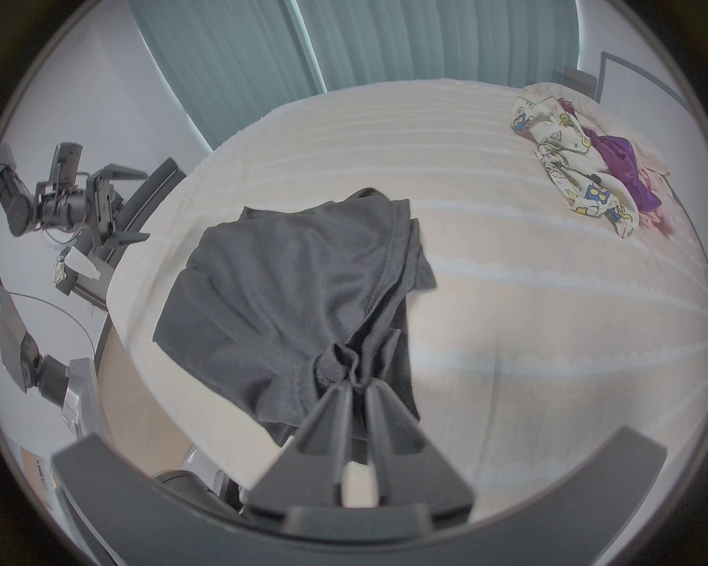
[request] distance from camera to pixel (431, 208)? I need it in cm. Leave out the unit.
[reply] 18.9
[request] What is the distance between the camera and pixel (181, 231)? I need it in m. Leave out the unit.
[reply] 0.328
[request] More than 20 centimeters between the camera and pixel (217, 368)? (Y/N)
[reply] N
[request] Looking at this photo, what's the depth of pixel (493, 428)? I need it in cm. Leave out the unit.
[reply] 8.9
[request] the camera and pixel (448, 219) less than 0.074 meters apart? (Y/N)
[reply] N
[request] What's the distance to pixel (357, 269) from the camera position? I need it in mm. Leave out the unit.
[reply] 146
